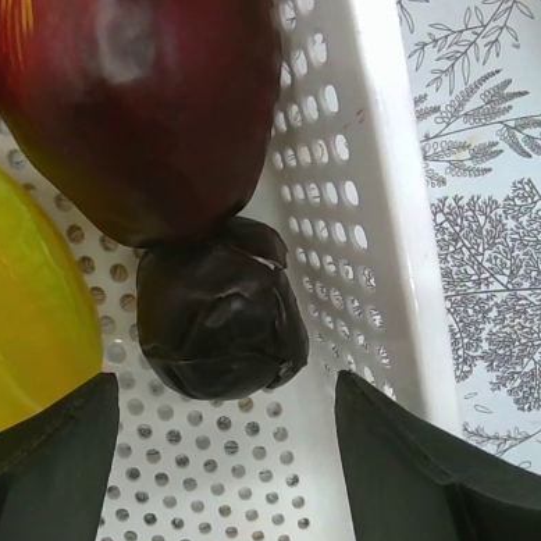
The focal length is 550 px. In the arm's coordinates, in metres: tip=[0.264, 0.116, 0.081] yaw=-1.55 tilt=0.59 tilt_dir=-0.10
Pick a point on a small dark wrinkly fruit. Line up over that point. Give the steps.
Small dark wrinkly fruit: at (223, 337)
Where the gripper would land: (223, 369)
Offset right in the image ≈ 0.000 m
Offset up in the image ≈ 0.010 m
Image right, in the arm's axes = (cos(yaw), sin(yaw)) = (cos(-1.55), sin(-1.55)) = (0.021, -1.000)
Image up, in the arm's axes = (-sin(yaw), cos(yaw)) = (1.000, 0.021)
Move = offset right * image right + offset up * image up = 0.000 * (0.021, -1.000) + 0.010 * (1.000, 0.021) = (0.010, 0.000) m
Target = tip + move = (0.264, 0.116) + (0.010, 0.000) = (0.274, 0.116) m
Length of the move = sqrt(0.010^2 + 0.000^2) = 0.010 m
Lined up before the move (within 0.02 m)? 0.010 < 0.02, so yes
